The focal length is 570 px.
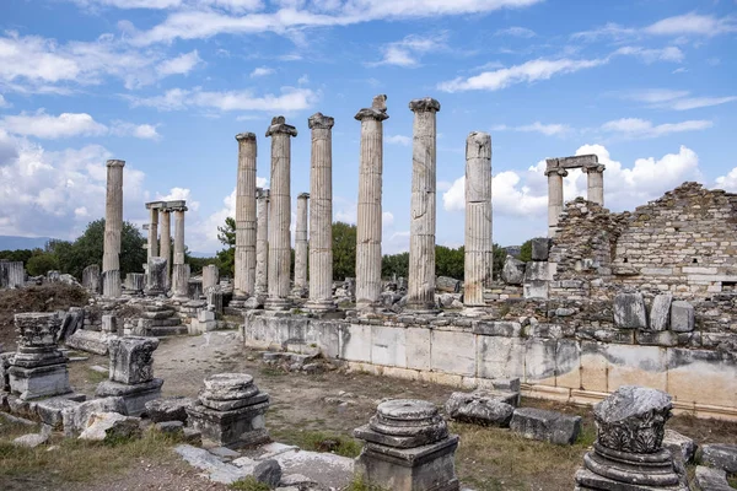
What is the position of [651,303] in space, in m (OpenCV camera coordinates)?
(4.69, 0.97, 9.43)

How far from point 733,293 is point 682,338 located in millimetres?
1923

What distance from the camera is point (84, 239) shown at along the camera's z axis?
4925 centimetres

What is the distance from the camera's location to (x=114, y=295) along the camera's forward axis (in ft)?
78.1

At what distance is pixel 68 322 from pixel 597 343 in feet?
51.3

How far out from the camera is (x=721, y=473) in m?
6.07

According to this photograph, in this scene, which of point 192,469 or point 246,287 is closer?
point 192,469

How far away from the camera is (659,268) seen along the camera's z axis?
1828cm

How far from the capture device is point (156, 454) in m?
6.55

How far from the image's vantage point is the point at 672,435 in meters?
7.10

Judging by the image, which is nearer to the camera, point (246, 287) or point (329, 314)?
point (329, 314)

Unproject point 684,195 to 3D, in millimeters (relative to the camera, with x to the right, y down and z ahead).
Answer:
(9962, -1567, 17922)

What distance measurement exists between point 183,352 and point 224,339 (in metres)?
1.59

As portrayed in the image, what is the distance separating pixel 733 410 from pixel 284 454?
22.3ft

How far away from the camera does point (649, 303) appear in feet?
31.2

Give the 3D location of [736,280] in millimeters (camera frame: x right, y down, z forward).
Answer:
(11001, 1047, 17016)

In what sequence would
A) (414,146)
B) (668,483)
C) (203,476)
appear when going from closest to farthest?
(668,483)
(203,476)
(414,146)

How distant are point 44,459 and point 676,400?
902cm

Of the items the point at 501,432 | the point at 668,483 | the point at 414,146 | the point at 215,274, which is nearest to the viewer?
the point at 668,483

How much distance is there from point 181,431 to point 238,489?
207 centimetres

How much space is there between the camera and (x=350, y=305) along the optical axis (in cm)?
2491

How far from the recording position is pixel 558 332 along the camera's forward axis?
10258 mm

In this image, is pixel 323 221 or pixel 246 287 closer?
pixel 323 221
